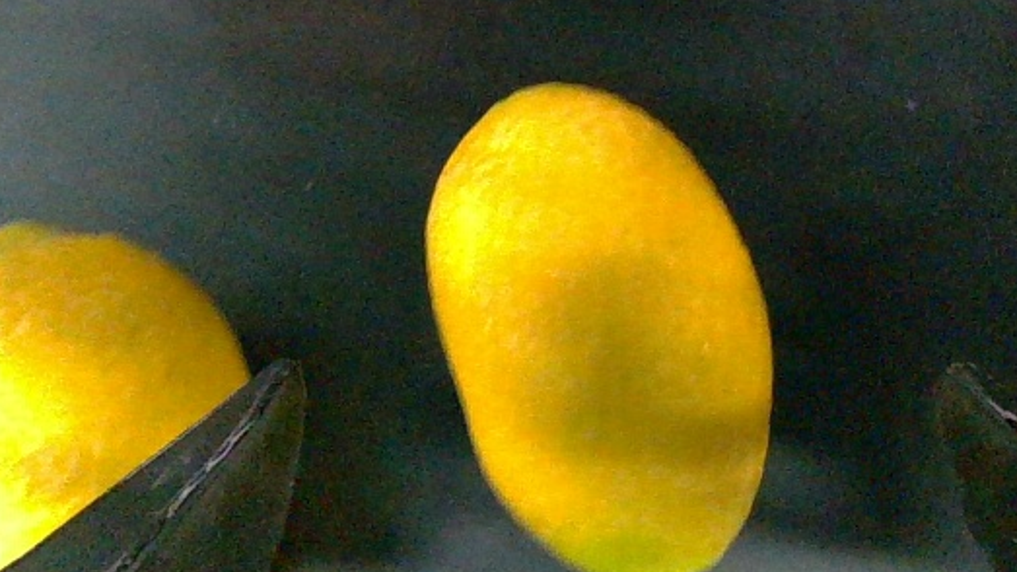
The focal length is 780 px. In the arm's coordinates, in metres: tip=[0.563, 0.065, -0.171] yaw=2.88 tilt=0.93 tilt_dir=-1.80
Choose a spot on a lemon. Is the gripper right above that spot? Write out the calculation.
Lemon: at (599, 335)
Going straight down, the gripper lands at: (609, 405)
Offset right in the picture ≈ -0.002 m
Offset up in the picture ≈ 0.010 m
Picture right, in the arm's axes = (cos(yaw), sin(yaw)) = (cos(2.88), sin(2.88)) = (-0.966, 0.259)
Picture up, in the arm's axes = (-sin(yaw), cos(yaw)) = (-0.259, -0.966)
Move = offset right × picture right + offset up × picture up = -0.002 × (-0.966, 0.259) + 0.010 × (-0.259, -0.966) = (-0.001, -0.010) m
Goal = tip + move = (0.563, 0.065) + (-0.001, -0.010) = (0.562, 0.055) m
Distance to move = √((-0.001)² + (-0.010)²) = 0.010 m
Lined up (within 0.02 m)? 0.010 < 0.02, so yes
